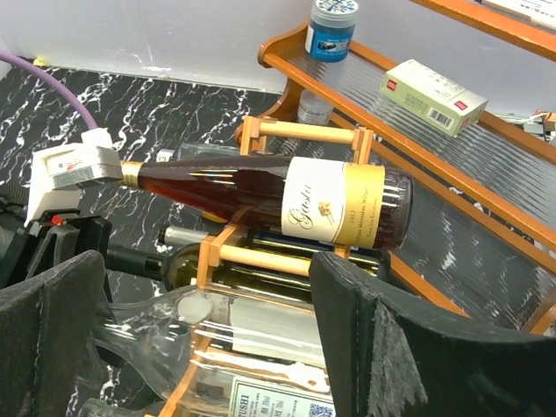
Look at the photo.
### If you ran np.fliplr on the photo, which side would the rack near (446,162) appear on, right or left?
left

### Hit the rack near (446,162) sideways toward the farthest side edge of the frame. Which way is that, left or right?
left

